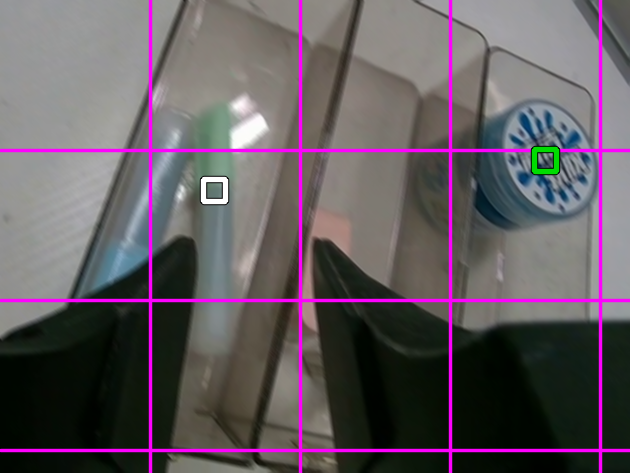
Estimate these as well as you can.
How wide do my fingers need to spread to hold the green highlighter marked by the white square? 18 mm
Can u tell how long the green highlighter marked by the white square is 129 mm
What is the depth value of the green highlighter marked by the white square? 231 mm
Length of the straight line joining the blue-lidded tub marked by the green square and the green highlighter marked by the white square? 167 mm
